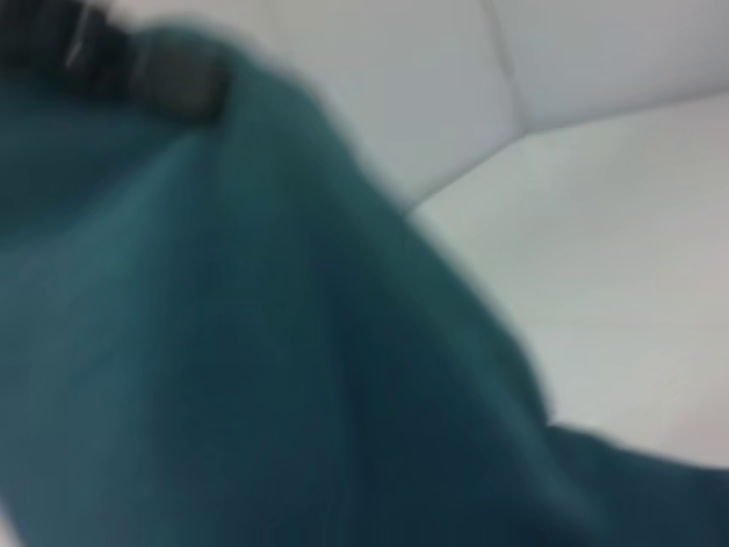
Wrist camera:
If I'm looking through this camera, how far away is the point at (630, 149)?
~816 mm
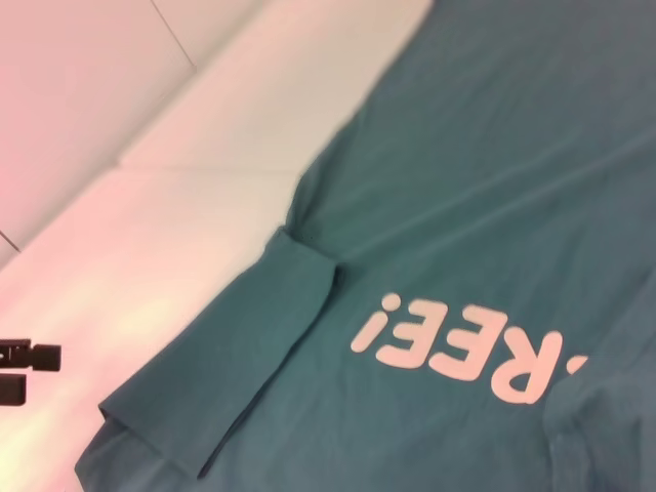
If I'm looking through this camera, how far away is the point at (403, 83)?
~671 mm
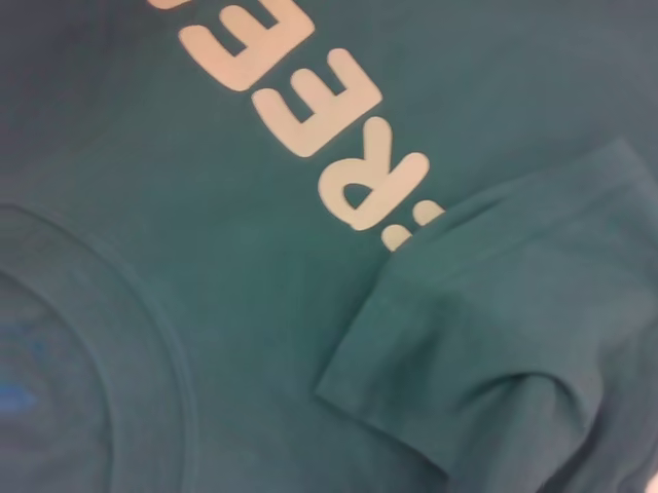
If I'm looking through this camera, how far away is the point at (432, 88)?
~287 mm
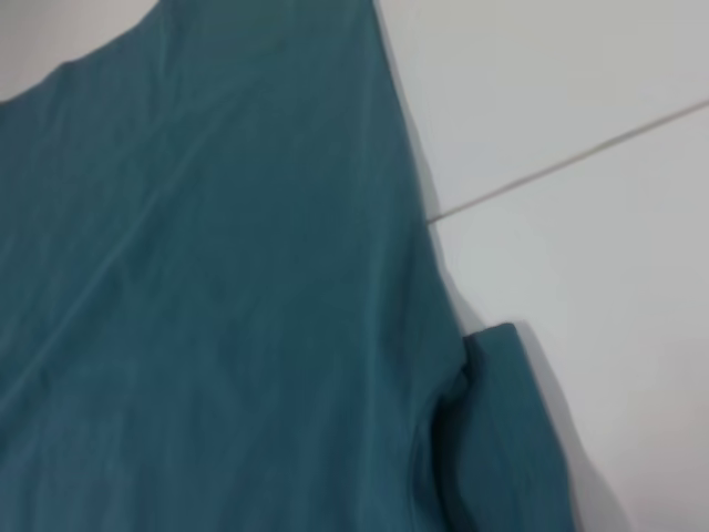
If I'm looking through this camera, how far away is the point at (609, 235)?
~271 mm
